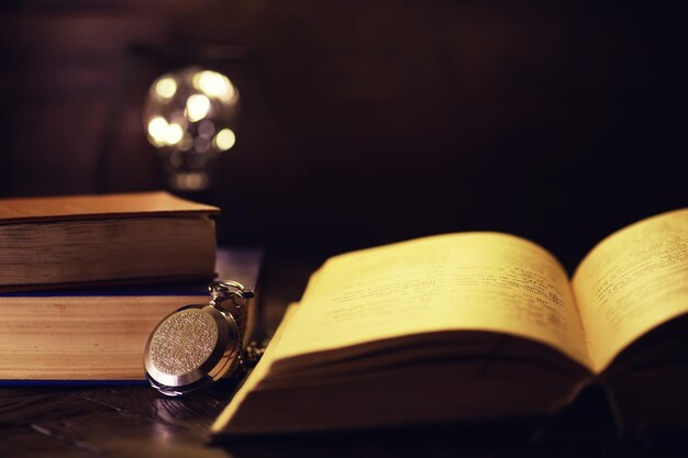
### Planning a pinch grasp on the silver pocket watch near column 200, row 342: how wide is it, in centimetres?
3.8

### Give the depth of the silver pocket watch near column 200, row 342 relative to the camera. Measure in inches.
20.9

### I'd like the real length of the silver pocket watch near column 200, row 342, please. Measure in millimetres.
63

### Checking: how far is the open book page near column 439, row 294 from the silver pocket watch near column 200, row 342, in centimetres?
11.2

